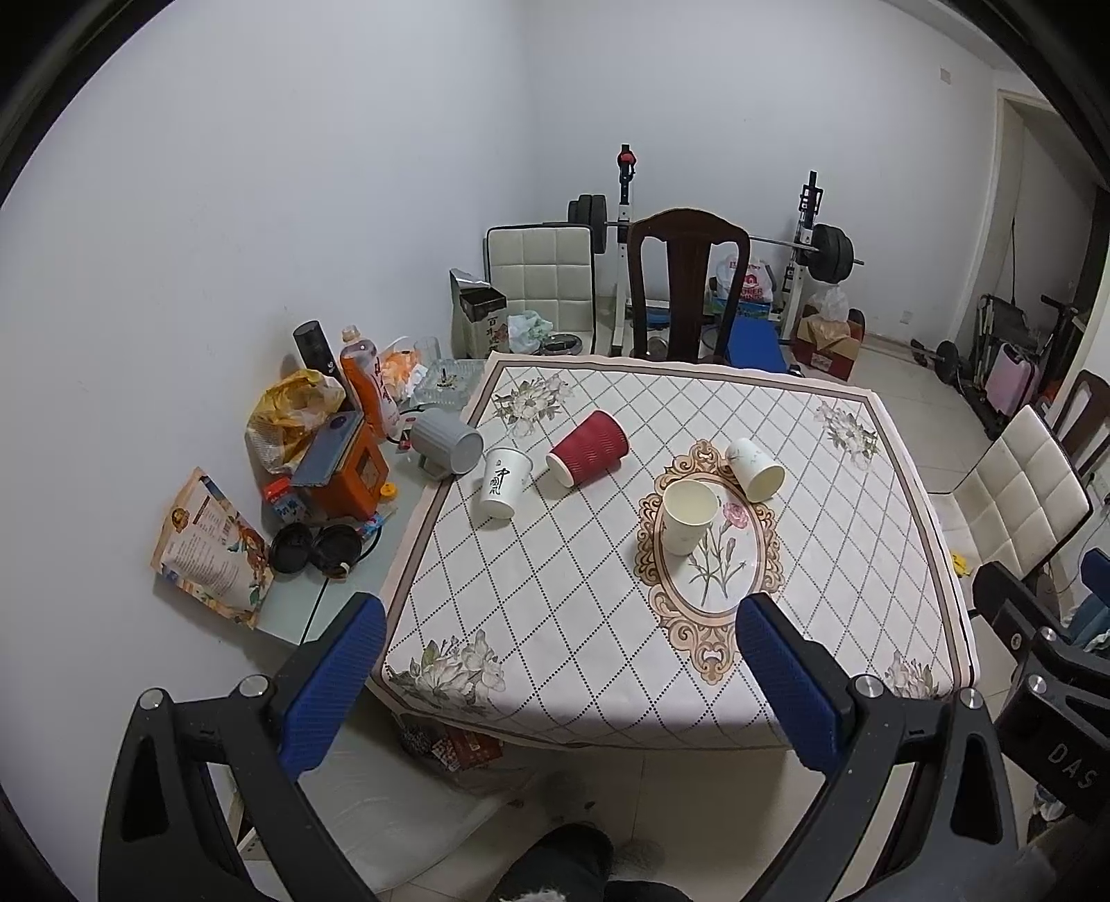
Identify the one closer to the camera: the red ribbed cup seen at (x=595, y=446) or the white paper cup seen at (x=692, y=505). Answer in a sentence. Answer: The closer one is the white paper cup.
open gripper how much for the red ribbed cup seen at (x=595, y=446)? Tell me briefly. Answer: About 8.1 cm, judging by the image.
Can you estimate how long the red ribbed cup seen at (x=595, y=446) is? Tell me briefly. Answer: Probably 12.9 cm.
